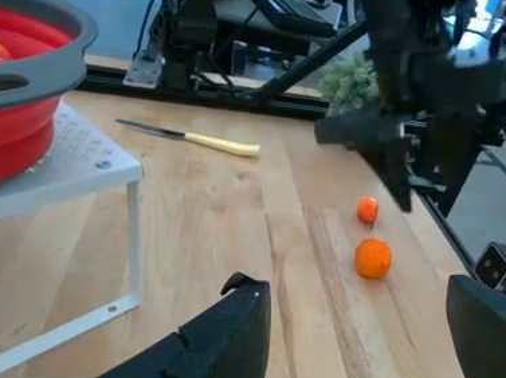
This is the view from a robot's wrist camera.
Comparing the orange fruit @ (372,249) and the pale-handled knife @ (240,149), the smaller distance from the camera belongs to the orange fruit.
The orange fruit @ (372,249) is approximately 35 millimeters in width.
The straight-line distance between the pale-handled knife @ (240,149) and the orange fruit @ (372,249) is 263 millimeters.
